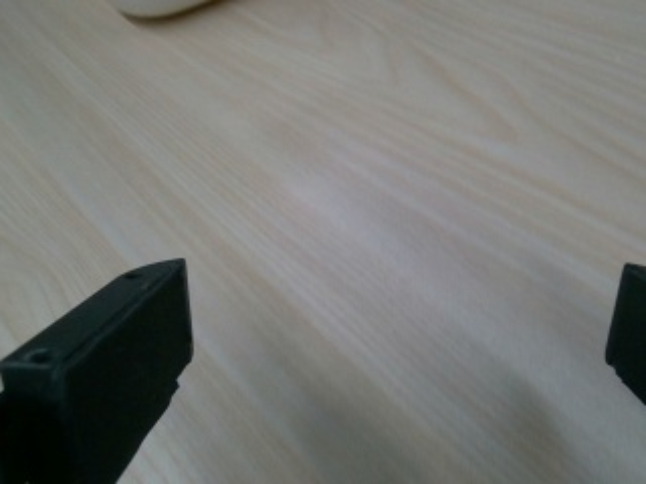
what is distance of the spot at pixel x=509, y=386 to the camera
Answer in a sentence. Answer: The distance between the lens and the spot at pixel x=509, y=386 is 11.9 centimeters.
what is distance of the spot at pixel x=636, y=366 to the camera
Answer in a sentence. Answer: The distance between the lens and the spot at pixel x=636, y=366 is 7.9 centimeters.
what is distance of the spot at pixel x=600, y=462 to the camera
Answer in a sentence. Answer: The distance between the lens and the spot at pixel x=600, y=462 is 10.6 centimeters.
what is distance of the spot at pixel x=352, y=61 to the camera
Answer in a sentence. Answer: The distance between the lens and the spot at pixel x=352, y=61 is 19.9 centimeters.
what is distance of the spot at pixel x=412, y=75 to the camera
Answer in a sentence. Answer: The distance between the lens and the spot at pixel x=412, y=75 is 18.9 centimeters.
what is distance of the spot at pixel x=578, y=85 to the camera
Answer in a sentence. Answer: The distance between the lens and the spot at pixel x=578, y=85 is 17.3 centimeters.
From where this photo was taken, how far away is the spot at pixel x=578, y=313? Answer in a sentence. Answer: The spot at pixel x=578, y=313 lies at roughly 12.6 centimeters from the camera.
